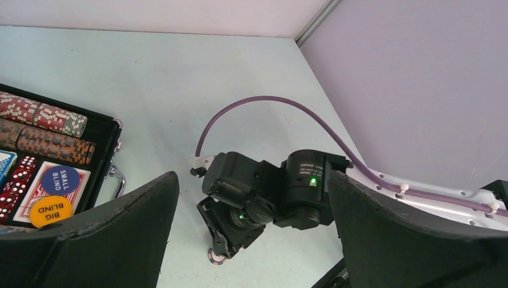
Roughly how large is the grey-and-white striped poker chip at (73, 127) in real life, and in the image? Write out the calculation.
Actual size ≈ 3.5 cm
Opposite edges: (71, 135), (77, 114)
Size in pixels = sqrt((77 - 71)^2 + (135 - 114)^2) = 22 px
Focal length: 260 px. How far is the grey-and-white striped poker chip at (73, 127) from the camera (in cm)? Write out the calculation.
Distance = focal length * actual size / size in pixels = 260 * 3.5 / 22 = 41.4 cm
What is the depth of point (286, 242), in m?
0.582
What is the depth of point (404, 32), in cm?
73.0
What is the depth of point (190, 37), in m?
0.700
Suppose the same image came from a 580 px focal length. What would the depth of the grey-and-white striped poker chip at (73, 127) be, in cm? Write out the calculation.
Distance = focal length * actual size / size in pixels = 580 * 3.5 / 22 = 92.3 cm
